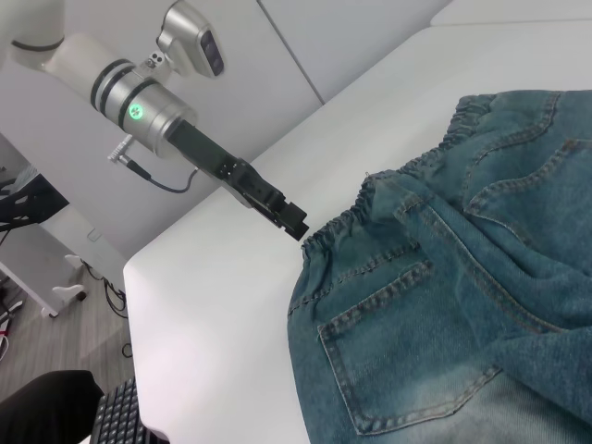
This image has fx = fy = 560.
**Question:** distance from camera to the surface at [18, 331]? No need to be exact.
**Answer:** 345cm

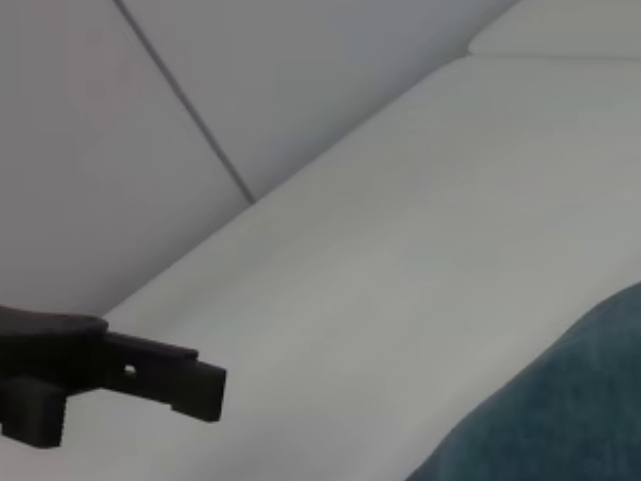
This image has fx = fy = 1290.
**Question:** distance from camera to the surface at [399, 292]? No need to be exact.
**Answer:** 68cm

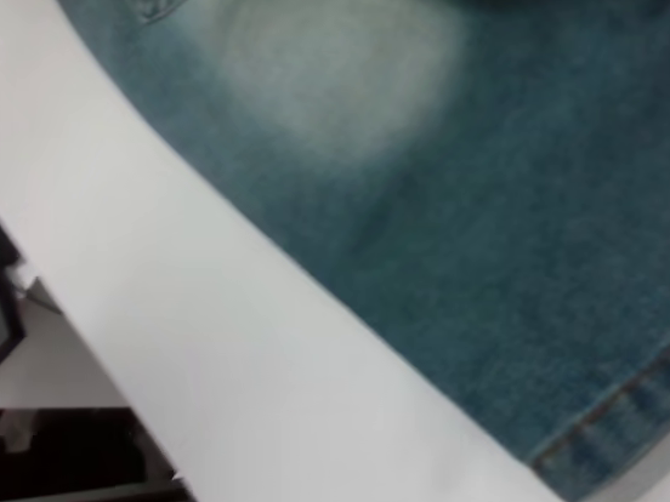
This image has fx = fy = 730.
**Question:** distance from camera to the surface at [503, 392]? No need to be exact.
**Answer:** 23cm

